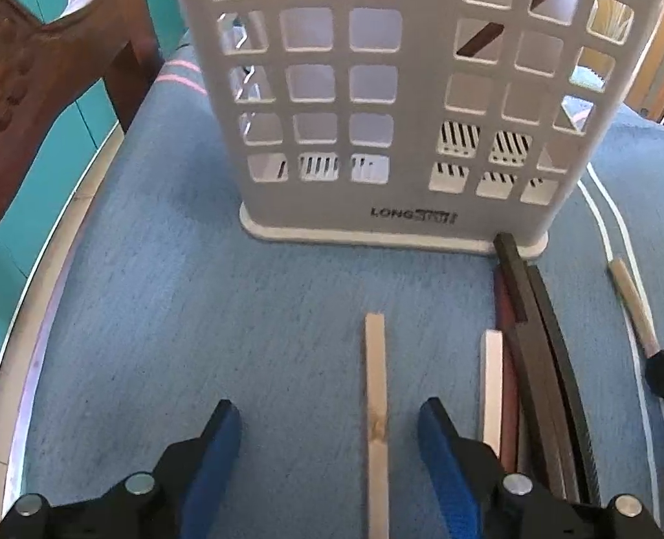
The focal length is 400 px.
Prompt: Where in the image do you see a blue cloth, and how far from the camera (in centimeters)? If something is missing from the image, reply 'not visible'.
Response: (189,333), 13cm

Prompt: Tell me how far into the scene pixel (582,243) sits, measured from the camera.
Response: 15cm.

Prompt: Where in the image do you see a pale wooden chopstick, and how far from the camera (in centimeters)? If something is missing from the image, reply 'not visible'.
Response: (375,475), 10cm

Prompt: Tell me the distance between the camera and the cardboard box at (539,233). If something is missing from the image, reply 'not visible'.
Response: not visible

